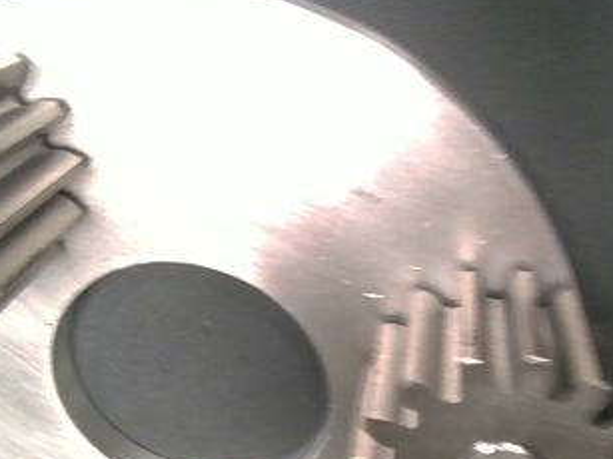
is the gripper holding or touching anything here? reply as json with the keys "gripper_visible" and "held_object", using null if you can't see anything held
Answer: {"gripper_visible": false, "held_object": null}
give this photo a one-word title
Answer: gears
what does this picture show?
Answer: a close-up of a shiny round metal plate with a big round hole in it and toothed metal gears at the left and lower right, on a dark grey surface.
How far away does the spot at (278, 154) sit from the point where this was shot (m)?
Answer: 0.119 m.
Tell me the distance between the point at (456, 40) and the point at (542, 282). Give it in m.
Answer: 0.039 m.
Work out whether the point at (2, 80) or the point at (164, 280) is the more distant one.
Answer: The point at (164, 280).
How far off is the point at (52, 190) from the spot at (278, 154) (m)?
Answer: 0.033 m.
